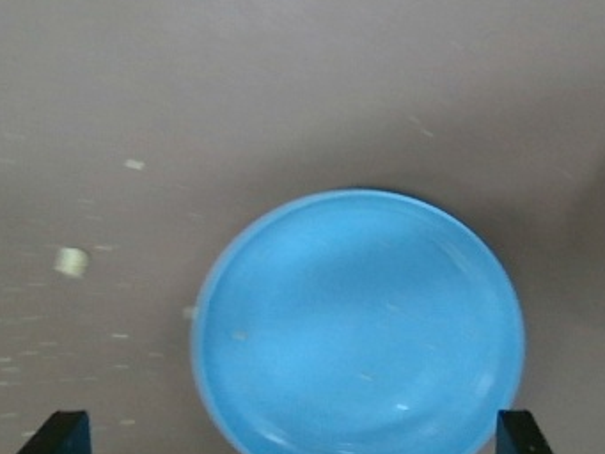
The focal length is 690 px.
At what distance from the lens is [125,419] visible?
471mm

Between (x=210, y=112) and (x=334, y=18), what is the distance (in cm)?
9.3

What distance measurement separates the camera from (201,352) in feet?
1.418

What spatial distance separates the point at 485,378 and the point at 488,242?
0.284 feet

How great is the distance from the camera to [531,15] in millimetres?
390

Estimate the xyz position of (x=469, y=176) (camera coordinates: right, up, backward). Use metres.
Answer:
(0.103, 0.031, -0.417)

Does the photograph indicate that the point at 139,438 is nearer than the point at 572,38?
No

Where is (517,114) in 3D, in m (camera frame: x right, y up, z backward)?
(0.130, 0.068, -0.406)

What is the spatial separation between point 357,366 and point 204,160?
0.531 feet

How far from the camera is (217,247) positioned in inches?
17.19

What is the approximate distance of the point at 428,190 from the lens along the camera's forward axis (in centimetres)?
42.1

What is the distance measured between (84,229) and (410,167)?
0.207 m

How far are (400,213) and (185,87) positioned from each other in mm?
149

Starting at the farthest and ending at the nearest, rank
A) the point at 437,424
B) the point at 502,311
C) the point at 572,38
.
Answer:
the point at 437,424, the point at 502,311, the point at 572,38

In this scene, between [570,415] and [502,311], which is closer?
[502,311]

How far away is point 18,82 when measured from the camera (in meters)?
0.415

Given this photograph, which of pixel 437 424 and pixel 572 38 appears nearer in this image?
pixel 572 38

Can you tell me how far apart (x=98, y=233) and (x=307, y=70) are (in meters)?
0.166

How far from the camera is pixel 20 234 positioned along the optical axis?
0.441m

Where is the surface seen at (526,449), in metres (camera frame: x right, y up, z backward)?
(0.042, -0.042, -0.131)

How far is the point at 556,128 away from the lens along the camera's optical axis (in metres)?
0.407

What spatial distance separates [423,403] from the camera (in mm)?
450

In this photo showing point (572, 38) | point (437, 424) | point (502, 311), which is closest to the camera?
point (572, 38)
